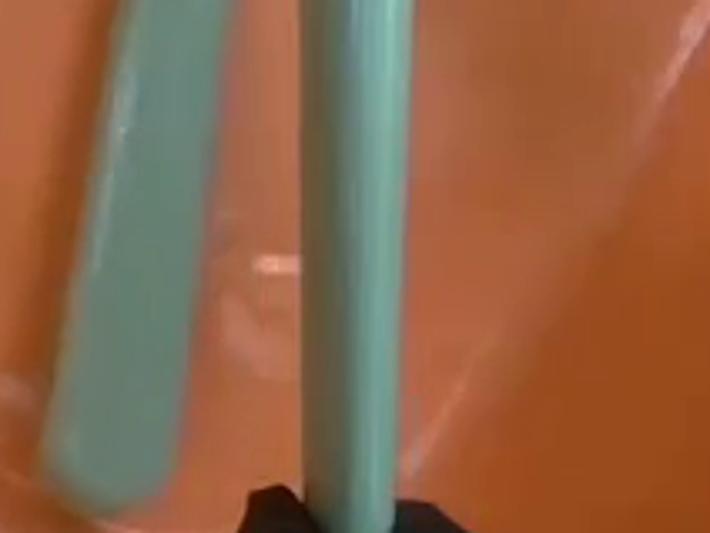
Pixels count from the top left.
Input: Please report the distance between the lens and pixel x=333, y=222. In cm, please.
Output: 9.3 cm
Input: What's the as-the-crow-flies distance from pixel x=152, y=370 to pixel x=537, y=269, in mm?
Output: 63 mm
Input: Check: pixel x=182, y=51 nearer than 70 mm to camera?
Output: No
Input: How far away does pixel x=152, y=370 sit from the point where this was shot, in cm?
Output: 16.5 cm
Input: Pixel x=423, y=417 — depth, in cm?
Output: 17.8 cm
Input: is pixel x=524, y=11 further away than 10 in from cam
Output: No
